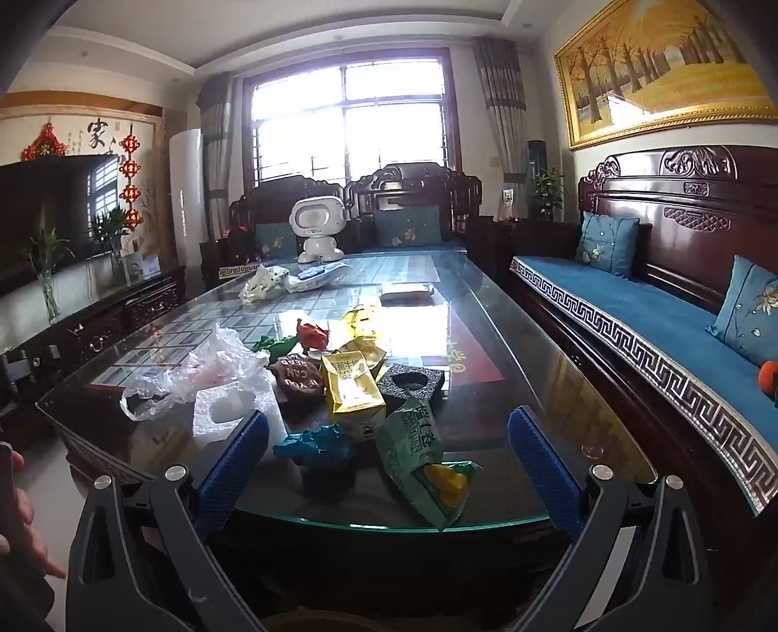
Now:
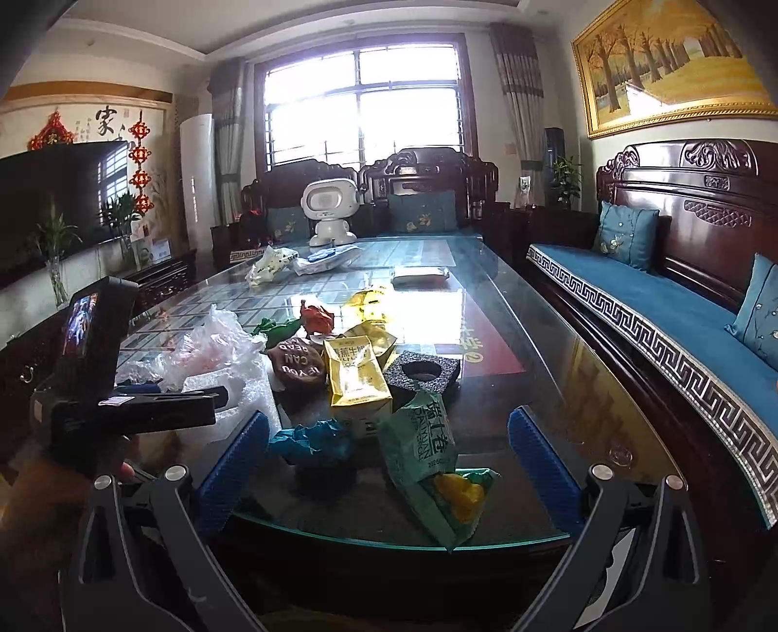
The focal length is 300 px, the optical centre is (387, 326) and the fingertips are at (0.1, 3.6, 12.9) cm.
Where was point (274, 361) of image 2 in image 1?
[277, 375]
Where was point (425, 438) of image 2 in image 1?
[415, 435]
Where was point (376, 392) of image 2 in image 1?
[372, 399]
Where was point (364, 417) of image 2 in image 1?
[362, 422]
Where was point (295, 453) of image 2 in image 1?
[305, 455]
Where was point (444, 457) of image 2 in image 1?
[432, 450]
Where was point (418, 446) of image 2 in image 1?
[410, 442]
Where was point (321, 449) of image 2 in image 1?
[327, 449]
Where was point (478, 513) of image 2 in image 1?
[464, 498]
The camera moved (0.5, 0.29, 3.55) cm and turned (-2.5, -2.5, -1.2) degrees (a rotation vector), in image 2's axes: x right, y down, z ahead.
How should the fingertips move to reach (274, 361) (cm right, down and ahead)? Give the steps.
In image 1: (277, 375)
Lens distortion: small
Without the rotation = (277, 375) rotated by (2.5, 2.5, 1.2) degrees = (291, 359)
Shift in x = 291 − 274 = 17 px
Pixels from centre = 291 − 387 = -96 px
Depth = (focal length × move right − pixels from centre × move ahead) ÷ shift = (300 × 0.5 − (-96) × 3.55) ÷ 17 = (150 − (-340.8)) ÷ 17 = 490.8 ÷ 17 = 28.9 cm
Right of the camera ≈ -11.6 cm
Down from the camera ≈ 3.6 cm
Offset = (right, down, depth) − fingertips = (-11.6, 3.6, 28.9) − (0.1, 3.6, 12.9) = (-11.7, 0.0, 16.0) cm
Would the fingertips close on that exact spot? no
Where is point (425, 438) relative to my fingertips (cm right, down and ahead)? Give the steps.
In image 1: (415, 435)
Lens distortion: small
Without the rotation = (415, 435) rotated by (2.5, 2.5, 1.2) degrees = (426, 422)
Shift in y = 422 − 438 = -16 px
Pixels from centre = 422 − 326 = 96 px
Depth = (focal length × move down − pixels from centre × move ahead) ÷ shift = (300 × 0.29 − 96 × 3.55) ÷ (-16) = (87 − 340.8) ÷ (-16) = -253.8 ÷ (-16) = 15.9 cm
Right of the camera ≈ 2.1 cm
Down from the camera ≈ 6.3 cm
Offset = (right, down, depth) − fingertips = (2.1, 6.3, 15.9) − (0.1, 3.6, 12.9) = (2.0, 2.7, 3.0) cm
Would the fingertips close on that exact spot? no
